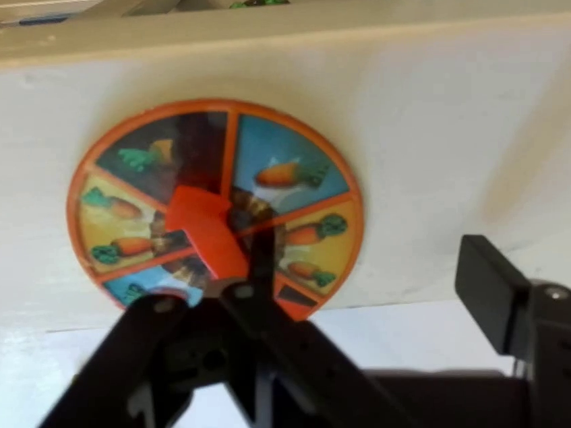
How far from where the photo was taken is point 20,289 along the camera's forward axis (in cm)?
17.4

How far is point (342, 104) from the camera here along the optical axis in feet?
0.48

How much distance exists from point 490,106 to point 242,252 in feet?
0.29

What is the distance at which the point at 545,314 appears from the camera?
114 mm

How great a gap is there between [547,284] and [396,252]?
0.06 m

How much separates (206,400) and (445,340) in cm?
10.3

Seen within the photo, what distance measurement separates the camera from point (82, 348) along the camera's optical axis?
19.1cm

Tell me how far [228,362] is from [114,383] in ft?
0.11

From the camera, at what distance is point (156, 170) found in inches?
5.94

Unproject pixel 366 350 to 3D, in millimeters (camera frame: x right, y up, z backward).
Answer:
(33, -55, -201)

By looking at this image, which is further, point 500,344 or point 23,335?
point 23,335

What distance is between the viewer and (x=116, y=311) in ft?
0.60

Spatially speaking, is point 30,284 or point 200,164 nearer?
point 200,164

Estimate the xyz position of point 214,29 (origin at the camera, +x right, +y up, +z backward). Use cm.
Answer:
(-2.1, 5.4, -14.4)

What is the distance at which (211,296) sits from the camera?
133 millimetres

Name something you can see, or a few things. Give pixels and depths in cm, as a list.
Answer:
- red arrow [210,231]: 15.6 cm
- round spinner disc [217,161]: 15.1 cm

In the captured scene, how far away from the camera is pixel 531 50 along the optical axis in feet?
0.46

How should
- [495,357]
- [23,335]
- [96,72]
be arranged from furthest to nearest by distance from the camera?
[495,357]
[23,335]
[96,72]
